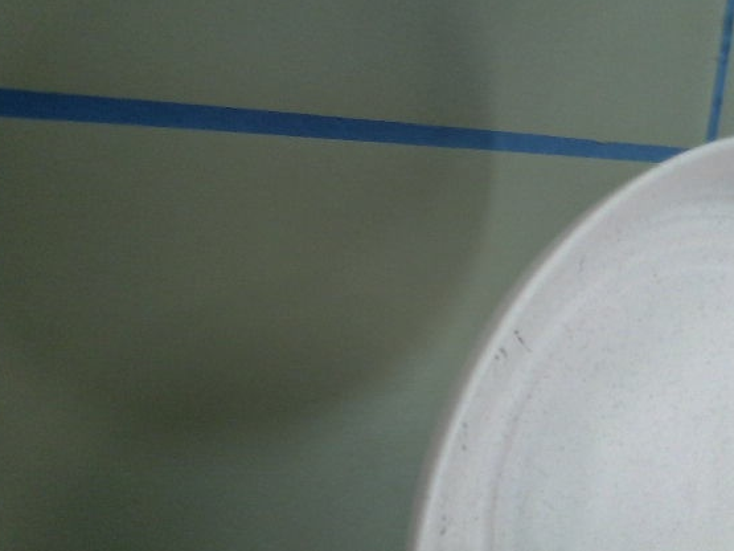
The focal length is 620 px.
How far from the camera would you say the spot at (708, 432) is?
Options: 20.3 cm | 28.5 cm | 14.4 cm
20.3 cm
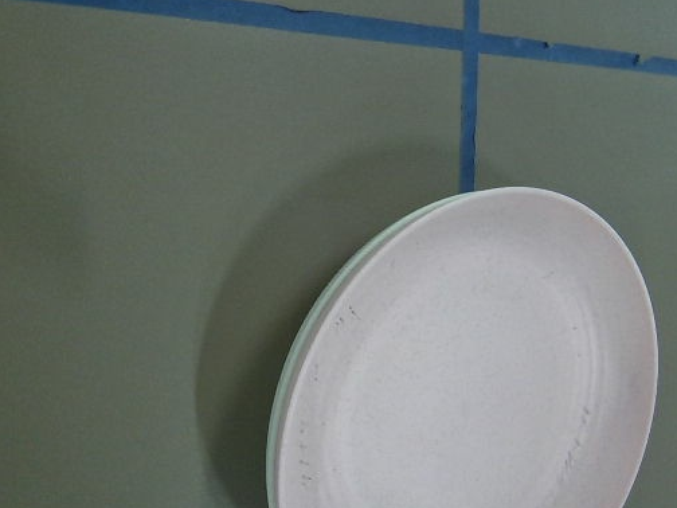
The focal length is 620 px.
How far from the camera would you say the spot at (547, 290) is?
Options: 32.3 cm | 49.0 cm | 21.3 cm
32.3 cm
